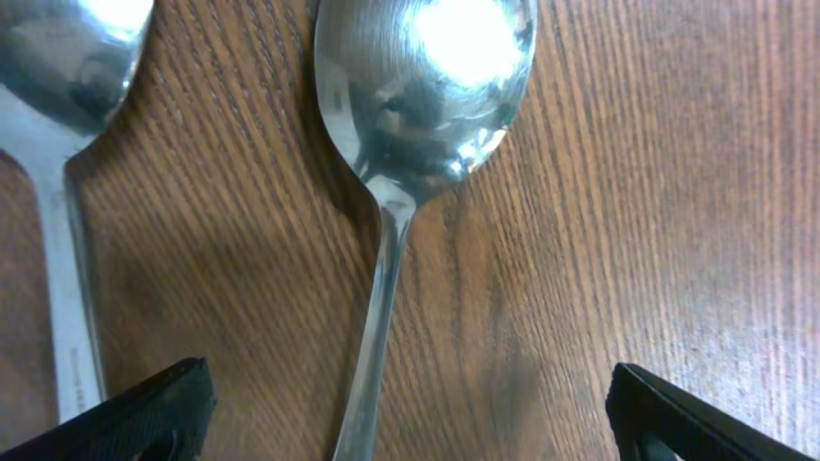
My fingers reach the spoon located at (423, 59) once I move 0 centimetres to the right, 7 centimetres up and 2 centimetres forward.
